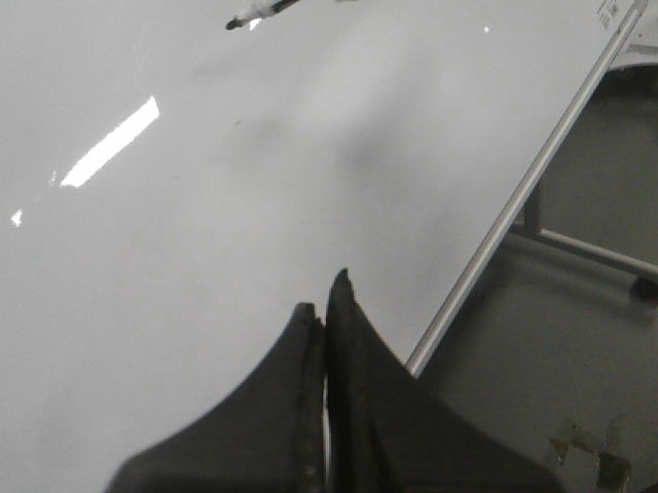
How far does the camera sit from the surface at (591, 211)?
51.4 inches
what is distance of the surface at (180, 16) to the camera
13.6 inches
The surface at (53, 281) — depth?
11.8 inches
